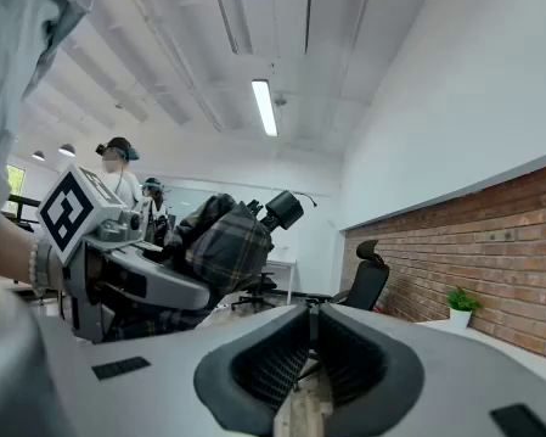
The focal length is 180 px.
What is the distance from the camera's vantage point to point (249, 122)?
3.854 meters

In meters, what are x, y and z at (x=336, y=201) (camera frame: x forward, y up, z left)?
(3.857, 0.375, -1.382)

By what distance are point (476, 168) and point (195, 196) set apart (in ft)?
15.848

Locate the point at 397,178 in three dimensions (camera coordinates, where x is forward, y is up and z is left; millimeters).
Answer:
(1333, 350, -1062)

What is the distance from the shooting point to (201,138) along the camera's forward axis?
4.487 metres

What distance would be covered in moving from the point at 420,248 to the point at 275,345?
149.5 cm

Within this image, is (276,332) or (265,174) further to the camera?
(265,174)

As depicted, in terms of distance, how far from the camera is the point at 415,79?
971mm

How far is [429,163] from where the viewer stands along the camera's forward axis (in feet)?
2.857

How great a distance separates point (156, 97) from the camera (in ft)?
11.067

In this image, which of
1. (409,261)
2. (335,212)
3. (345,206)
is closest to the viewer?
(409,261)

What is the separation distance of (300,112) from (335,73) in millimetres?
1060

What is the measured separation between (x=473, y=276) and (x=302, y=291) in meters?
3.568

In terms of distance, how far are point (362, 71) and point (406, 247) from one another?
2135 millimetres

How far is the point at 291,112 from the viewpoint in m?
3.021

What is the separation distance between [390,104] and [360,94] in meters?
0.791

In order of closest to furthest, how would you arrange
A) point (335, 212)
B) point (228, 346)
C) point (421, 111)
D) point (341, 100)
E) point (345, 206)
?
point (228, 346) → point (421, 111) → point (341, 100) → point (345, 206) → point (335, 212)

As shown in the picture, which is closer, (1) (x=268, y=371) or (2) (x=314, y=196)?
(1) (x=268, y=371)

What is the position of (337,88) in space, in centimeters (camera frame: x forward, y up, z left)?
(217.6, 188.7, -85.7)

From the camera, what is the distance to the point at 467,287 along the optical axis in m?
0.588

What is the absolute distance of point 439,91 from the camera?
70.8 cm

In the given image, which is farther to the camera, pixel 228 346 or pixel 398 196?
pixel 398 196

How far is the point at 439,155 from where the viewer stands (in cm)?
76.8
